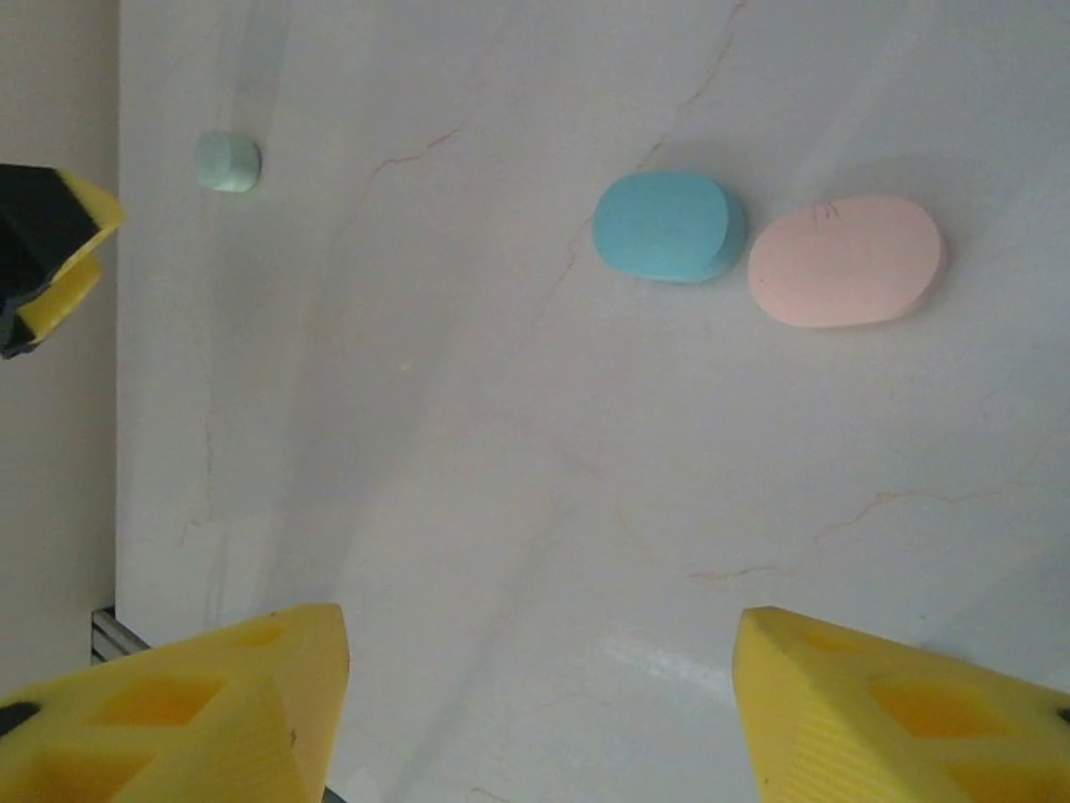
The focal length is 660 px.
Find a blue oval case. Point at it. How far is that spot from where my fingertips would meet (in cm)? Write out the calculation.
Where the fingertips would meet: at (541, 637), depth ≈ 9.4 cm
Blue oval case: at (666, 226), depth ≈ 24.8 cm
Ahead = object depth - fingertip depth = 24.8 - 9.4 = 15.4 cm
Right of the fingertips ≈ 5.0 cm
Down from the fingertips ≈ -10.0 cm
Total distance = √(ahead² + right² + down²) = √(15.4² + 5.0² + (-10.0)²) = 19.0 cm
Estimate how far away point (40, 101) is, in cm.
62.9
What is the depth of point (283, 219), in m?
0.458
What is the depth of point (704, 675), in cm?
27.0
